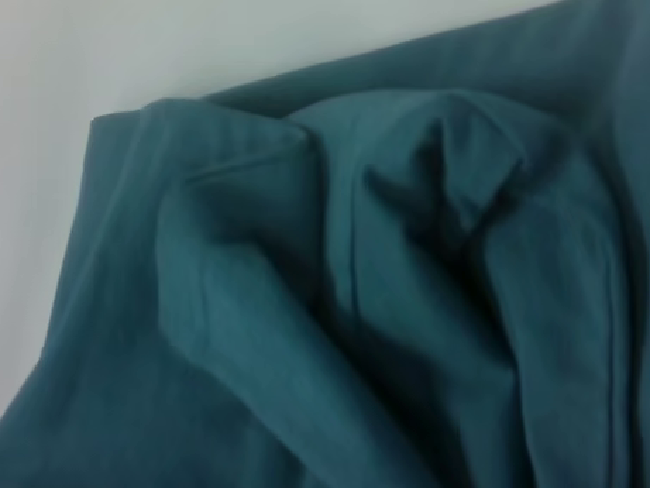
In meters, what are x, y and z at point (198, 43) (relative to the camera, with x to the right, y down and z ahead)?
(-0.051, -0.081, 0.343)

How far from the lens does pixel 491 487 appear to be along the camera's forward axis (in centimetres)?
20.4

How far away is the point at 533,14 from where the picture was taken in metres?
0.242

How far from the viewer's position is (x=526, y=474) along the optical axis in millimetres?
204

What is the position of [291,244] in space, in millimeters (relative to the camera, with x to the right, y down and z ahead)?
(-10, 0, 244)

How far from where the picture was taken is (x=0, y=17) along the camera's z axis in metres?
0.452

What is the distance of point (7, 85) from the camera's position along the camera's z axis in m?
0.433

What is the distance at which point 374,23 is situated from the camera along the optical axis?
28.7 cm

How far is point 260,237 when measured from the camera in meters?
0.246

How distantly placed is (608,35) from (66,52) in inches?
10.50

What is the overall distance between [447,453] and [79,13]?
0.954ft

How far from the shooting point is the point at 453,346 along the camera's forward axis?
21.2 cm

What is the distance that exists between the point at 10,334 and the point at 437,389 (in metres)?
0.239

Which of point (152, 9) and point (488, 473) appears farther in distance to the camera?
point (152, 9)

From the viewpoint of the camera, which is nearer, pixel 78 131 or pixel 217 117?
pixel 217 117

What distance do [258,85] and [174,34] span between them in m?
0.068

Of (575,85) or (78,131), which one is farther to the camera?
(78,131)

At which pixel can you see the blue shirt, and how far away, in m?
[248,389], 0.233 m
